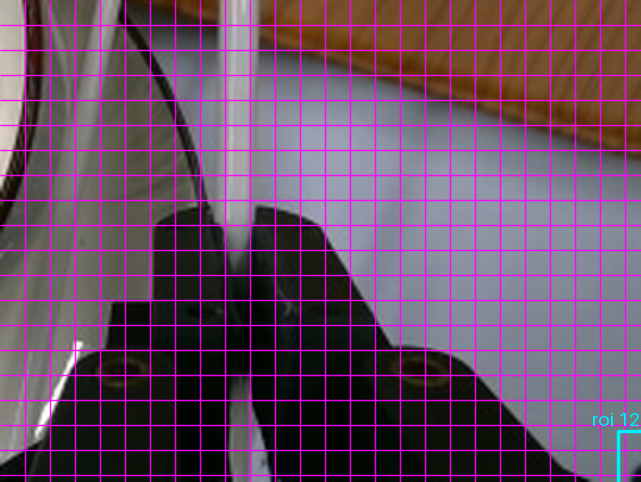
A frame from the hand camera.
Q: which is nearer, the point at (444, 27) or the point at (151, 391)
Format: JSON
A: {"estimate": "point at (151, 391)"}
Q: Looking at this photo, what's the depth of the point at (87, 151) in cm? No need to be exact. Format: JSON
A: {"estimate_cm": 16}
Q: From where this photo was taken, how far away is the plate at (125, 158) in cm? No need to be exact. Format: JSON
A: {"estimate_cm": 15}
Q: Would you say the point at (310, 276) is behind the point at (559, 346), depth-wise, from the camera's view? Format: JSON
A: {"estimate": false}
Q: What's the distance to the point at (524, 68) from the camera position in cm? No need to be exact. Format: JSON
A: {"estimate_cm": 17}
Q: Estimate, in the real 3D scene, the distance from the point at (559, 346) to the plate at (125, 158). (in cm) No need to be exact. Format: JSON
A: {"estimate_cm": 11}
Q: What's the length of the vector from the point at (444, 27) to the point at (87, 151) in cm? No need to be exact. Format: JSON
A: {"estimate_cm": 9}
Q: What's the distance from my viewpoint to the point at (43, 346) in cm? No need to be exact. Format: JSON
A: {"estimate_cm": 16}
